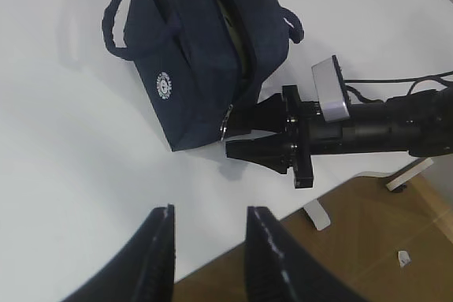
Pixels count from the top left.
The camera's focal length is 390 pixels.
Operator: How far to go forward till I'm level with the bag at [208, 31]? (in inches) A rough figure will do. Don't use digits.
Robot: Eleven inches
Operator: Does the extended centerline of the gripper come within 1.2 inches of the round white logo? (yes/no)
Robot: No
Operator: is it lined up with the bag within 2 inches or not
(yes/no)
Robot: Yes
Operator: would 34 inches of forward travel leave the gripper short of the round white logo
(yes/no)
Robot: No
